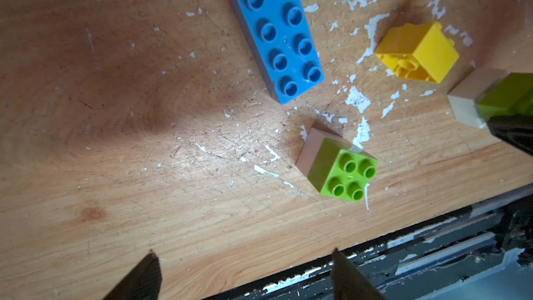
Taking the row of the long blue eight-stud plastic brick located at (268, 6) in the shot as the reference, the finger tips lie below it.
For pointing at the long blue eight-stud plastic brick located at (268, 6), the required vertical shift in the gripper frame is up.
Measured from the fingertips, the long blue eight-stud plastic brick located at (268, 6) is 11.9 centimeters away.
